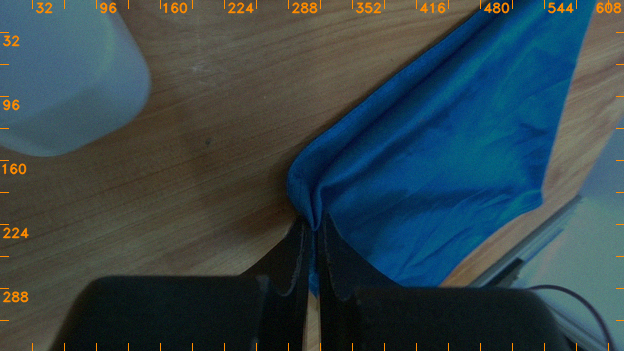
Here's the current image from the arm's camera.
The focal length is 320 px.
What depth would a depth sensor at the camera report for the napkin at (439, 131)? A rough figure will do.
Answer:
18 cm
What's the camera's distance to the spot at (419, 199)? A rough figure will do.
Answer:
21 cm
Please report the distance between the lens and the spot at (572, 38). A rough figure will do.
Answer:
22 cm
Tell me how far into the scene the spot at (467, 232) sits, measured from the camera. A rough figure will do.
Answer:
29 cm
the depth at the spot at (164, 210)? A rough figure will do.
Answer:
11 cm
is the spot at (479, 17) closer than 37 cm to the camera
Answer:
yes
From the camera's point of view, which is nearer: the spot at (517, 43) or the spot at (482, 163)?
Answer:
the spot at (517, 43)
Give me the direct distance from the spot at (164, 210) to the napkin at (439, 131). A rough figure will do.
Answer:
15 cm
